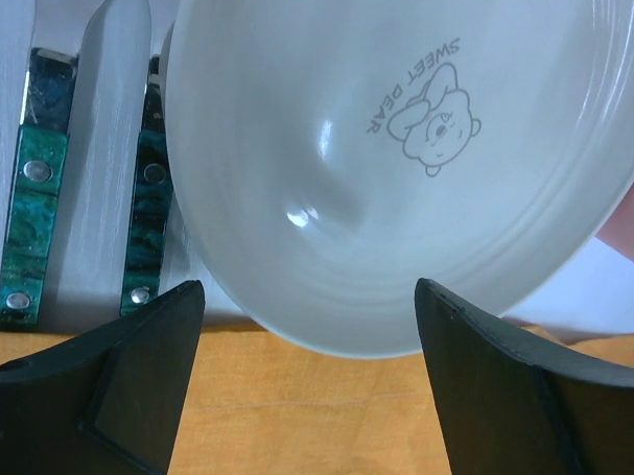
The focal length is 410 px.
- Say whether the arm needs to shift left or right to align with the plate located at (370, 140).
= right
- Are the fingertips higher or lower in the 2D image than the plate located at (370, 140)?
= lower
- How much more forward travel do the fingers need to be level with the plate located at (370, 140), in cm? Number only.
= 4.6
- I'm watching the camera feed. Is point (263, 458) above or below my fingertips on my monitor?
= below
